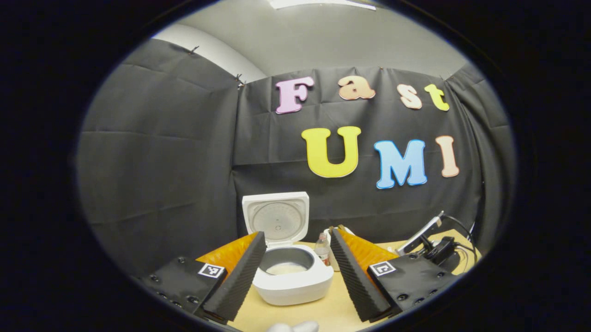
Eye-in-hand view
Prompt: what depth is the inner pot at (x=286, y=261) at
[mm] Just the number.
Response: 565

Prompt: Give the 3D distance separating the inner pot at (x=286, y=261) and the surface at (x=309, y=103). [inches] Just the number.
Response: 42

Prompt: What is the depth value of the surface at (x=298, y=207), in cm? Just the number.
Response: 56

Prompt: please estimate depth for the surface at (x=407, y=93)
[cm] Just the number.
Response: 69

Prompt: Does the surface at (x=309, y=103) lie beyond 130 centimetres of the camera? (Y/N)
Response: N

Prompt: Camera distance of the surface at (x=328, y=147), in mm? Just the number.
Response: 870

